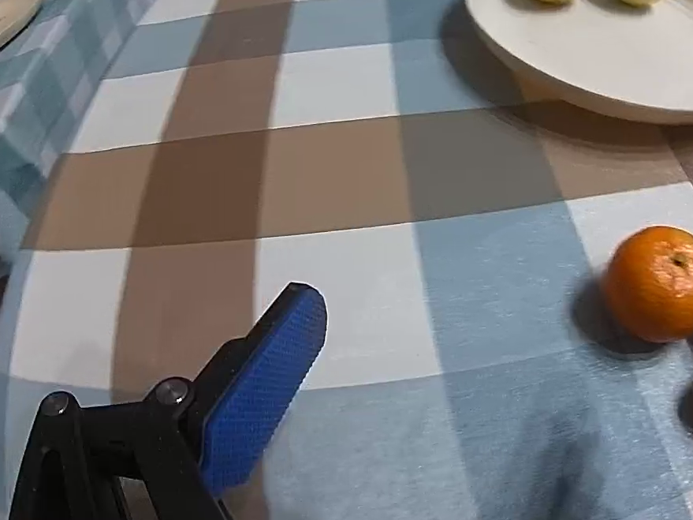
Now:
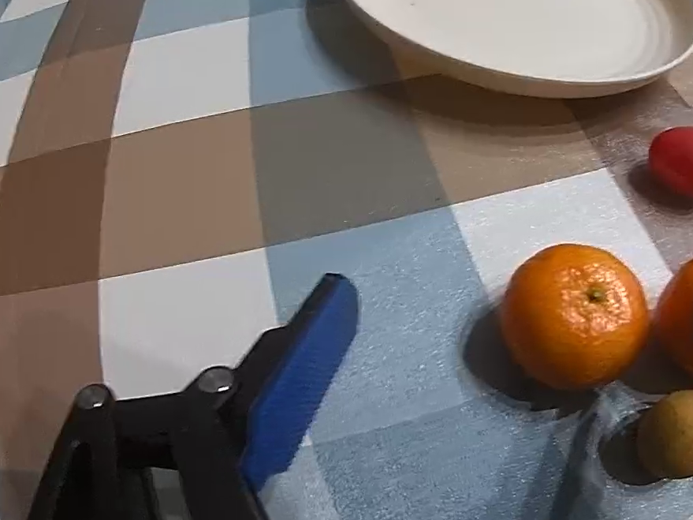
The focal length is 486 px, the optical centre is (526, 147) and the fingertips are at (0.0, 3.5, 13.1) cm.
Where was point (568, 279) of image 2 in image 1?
[659, 248]
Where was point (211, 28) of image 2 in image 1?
[356, 49]
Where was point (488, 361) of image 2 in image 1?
[590, 319]
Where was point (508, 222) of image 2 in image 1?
[611, 216]
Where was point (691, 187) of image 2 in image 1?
out of view
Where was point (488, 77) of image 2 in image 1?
[597, 102]
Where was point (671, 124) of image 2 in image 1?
out of view
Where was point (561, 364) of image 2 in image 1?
[650, 312]
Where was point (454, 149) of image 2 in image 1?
[568, 159]
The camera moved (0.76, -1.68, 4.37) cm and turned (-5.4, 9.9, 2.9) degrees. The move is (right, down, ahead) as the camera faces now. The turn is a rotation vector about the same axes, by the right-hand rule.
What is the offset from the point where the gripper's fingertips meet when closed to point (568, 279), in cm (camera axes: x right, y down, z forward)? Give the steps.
Same point in image 1: (659, 248)
Lens distortion: small
Without the rotation = (659, 248) rotated by (5.4, -9.9, -2.9) degrees = (574, 194)
Disparity in y = 194 − 279 = -85 px
Pixels from centre = 194 − 147 = 47 px
Depth = (focal length × move down − pixels from centre × move ahead) / disparity = (486 × (-1.68) − 47 × 4.37) / (-85) = (-816.48 − 205.39) / (-85) = -1021.87 / (-85) = 12.0 cm
Right of the camera ≈ 1.1 cm
Down from the camera ≈ 3.4 cm
From the fingertips = (right, down, depth) − fingertips = (1.1, 3.4, 12.0) − (0.0, 3.5, 13.1) = (1.1, -0.1, -1.1) cm
Is that point where the fingertips would close? yes
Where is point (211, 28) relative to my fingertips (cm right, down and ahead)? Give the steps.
Same point in image 1: (356, 49)
Lens distortion: too large to triangulate
Estimated depth ≈ 19.5 cm
Right of the camera ≈ -15.3 cm
Down from the camera ≈ -5.8 cm
From the fingertips = (right, down, depth) − fingertips = (-15.3, -5.8, 19.5) − (0.0, 3.5, 13.1) = (-15.3, -9.3, 6.4) cm
Is that point where the fingertips would close? no
